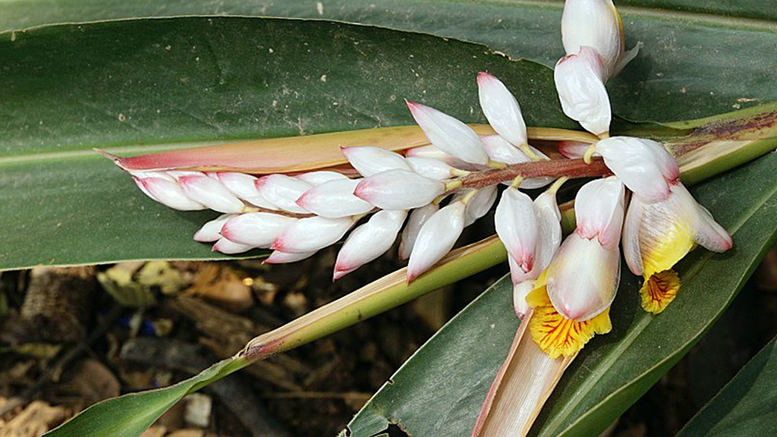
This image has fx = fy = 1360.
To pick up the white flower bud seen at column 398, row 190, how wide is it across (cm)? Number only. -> 1.2
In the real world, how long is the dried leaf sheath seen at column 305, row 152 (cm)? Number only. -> 15.8
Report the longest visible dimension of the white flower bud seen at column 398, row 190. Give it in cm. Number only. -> 2.7
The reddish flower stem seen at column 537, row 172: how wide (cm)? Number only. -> 0.5
